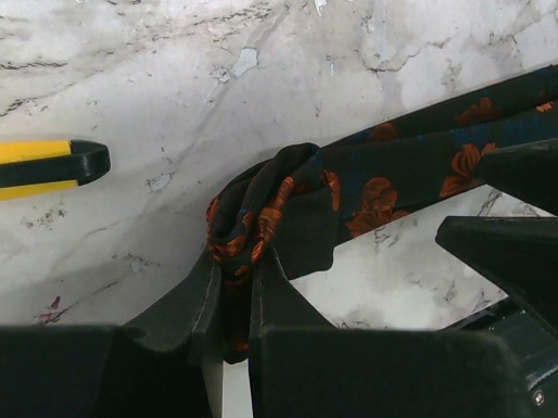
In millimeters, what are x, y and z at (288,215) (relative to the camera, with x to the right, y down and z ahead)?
(3, 2, 141)

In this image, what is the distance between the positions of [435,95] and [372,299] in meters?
0.106

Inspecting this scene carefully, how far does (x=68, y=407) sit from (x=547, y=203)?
18.5 centimetres

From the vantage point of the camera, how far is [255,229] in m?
0.121

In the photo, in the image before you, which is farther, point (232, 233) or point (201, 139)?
point (201, 139)

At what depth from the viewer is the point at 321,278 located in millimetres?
196

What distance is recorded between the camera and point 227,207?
0.126m

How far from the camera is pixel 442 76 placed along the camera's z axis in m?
0.210

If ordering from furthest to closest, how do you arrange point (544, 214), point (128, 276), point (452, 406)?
1. point (544, 214)
2. point (128, 276)
3. point (452, 406)

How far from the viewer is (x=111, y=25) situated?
129 mm

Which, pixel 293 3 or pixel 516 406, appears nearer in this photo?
pixel 516 406

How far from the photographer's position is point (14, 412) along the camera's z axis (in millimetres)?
29

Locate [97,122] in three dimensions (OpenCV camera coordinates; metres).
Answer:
(-0.058, -0.028, 0.133)

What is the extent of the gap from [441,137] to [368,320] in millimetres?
97

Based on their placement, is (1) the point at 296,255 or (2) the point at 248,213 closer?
(2) the point at 248,213

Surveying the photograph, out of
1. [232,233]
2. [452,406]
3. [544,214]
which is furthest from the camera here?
[544,214]

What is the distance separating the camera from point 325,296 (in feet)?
0.652

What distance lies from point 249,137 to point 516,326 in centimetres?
24.1

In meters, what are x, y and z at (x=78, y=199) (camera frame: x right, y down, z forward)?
(-0.065, -0.003, 0.135)

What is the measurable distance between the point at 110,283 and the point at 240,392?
0.358ft

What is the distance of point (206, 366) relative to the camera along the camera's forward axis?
0.237 ft

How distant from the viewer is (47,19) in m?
0.120

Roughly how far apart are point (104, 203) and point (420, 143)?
5.44 inches
